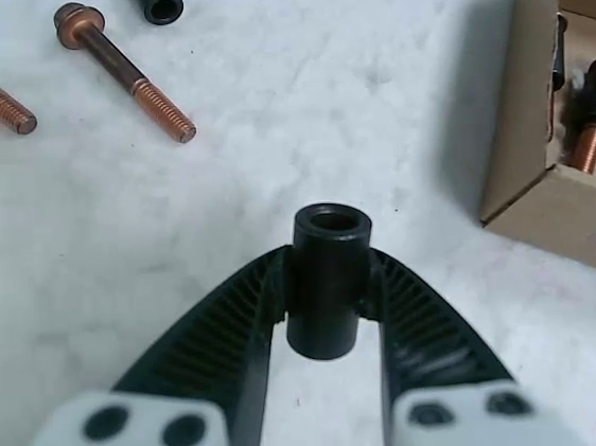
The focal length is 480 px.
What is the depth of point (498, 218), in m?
0.184
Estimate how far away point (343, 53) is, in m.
0.227
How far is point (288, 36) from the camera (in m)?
0.228
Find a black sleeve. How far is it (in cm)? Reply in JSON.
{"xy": [331, 303], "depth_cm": 12.2}
